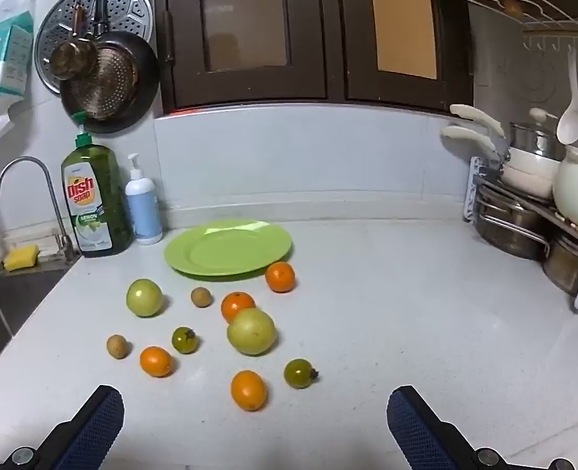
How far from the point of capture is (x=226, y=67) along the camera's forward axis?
654 millimetres

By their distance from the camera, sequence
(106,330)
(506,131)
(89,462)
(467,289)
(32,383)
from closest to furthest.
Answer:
(89,462) → (32,383) → (106,330) → (467,289) → (506,131)

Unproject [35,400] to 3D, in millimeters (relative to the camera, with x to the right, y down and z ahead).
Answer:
(-279, 171, 236)

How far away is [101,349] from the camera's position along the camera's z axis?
0.325m

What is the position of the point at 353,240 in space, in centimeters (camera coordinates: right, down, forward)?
(12.3, 0.8, 60.8)

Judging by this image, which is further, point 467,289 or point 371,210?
point 371,210

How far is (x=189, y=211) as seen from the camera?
67.5 cm

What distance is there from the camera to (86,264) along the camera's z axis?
541 millimetres

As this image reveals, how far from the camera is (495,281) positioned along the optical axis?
47.6 cm

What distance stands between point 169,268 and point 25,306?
0.286 meters

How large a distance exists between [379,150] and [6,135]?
35.01 inches

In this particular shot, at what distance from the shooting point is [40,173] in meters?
0.597

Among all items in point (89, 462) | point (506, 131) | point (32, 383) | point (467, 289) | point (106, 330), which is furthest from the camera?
point (506, 131)

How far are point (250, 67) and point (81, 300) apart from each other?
1.924ft

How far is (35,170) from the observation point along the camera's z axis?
59.2 centimetres

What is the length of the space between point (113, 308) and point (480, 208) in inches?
29.78

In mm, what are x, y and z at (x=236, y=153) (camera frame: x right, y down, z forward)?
(-106, -171, 652)

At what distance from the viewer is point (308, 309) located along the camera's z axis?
40.6 cm

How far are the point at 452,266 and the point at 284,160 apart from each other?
1.285ft

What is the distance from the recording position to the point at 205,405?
262 mm

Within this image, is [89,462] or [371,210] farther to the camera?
[371,210]

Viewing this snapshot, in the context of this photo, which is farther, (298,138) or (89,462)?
(298,138)

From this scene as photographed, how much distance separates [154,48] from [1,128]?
381mm
